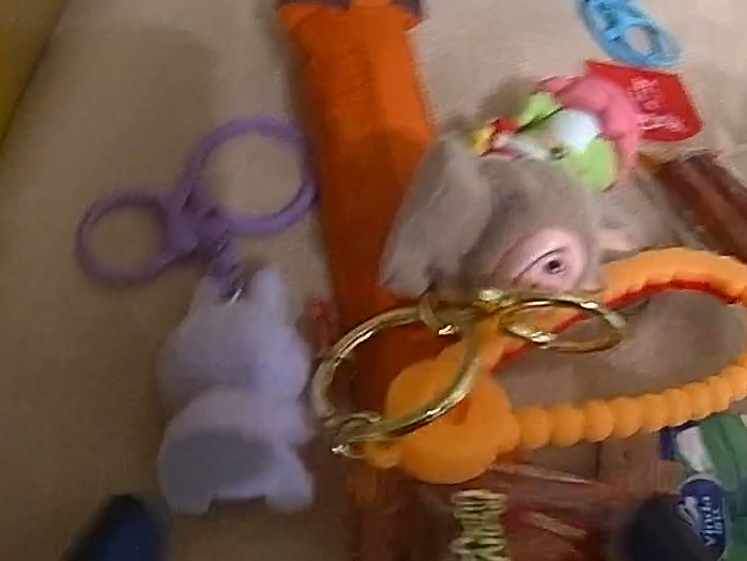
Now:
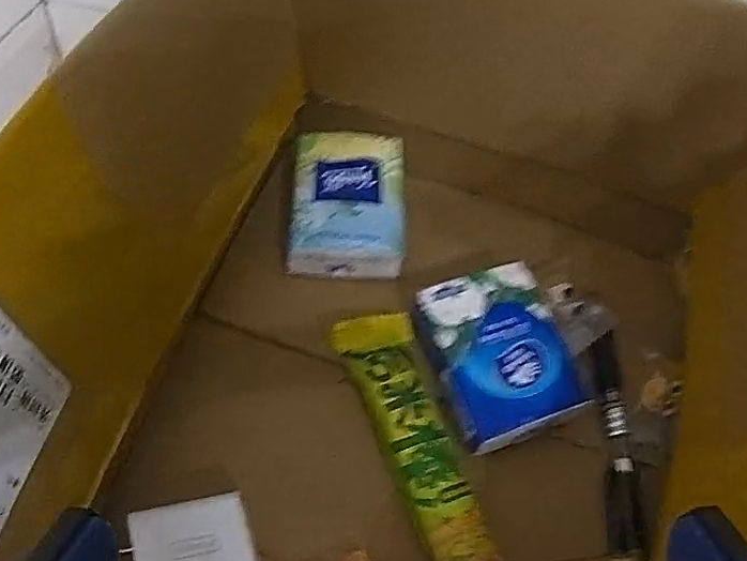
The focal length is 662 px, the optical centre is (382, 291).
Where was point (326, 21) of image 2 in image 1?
out of view
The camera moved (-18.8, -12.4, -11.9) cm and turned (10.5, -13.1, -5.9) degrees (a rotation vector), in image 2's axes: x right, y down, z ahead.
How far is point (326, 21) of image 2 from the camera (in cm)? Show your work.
Match in image 1: out of view, so can't triangulate
Depth by eye ≈ 28.0 cm
